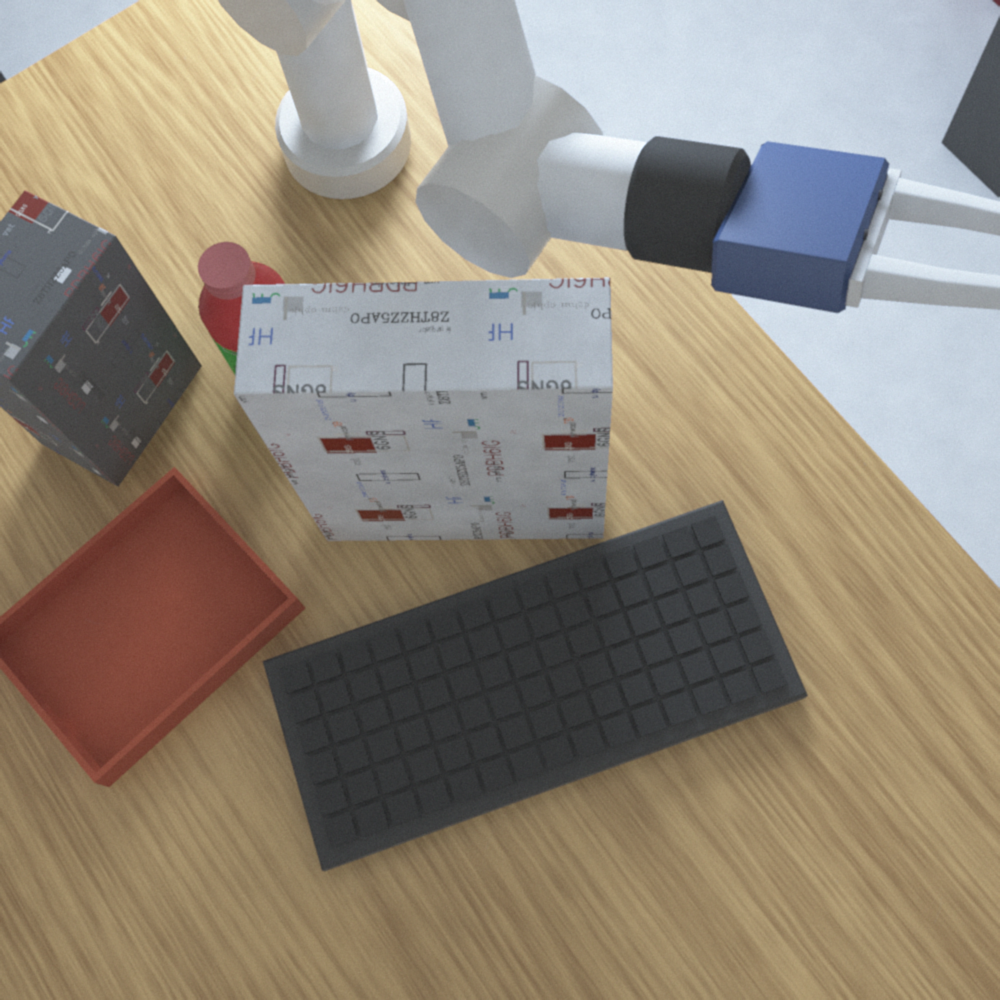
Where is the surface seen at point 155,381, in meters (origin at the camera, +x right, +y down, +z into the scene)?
(-0.220, -0.076, 0.794)

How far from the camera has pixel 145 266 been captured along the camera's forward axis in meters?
0.869

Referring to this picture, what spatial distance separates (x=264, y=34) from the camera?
28.92 inches

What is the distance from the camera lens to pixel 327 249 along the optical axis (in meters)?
0.865

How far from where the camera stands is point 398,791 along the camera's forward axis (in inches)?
28.59

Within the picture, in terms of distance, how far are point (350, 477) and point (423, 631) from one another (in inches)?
4.79

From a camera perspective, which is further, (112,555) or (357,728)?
(112,555)

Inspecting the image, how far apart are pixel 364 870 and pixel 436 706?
103 millimetres

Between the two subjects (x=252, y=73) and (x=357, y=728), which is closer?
(x=357, y=728)

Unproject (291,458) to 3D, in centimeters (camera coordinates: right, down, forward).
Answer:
(-11.0, -2.2, 65.6)

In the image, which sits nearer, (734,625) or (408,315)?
(408,315)

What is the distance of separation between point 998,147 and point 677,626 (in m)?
1.391

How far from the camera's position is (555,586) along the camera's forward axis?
0.758 metres

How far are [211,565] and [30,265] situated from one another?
0.215m

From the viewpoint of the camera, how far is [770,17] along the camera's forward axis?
80.54 inches

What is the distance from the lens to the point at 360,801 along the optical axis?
2.371ft

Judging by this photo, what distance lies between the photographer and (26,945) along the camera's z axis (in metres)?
0.723
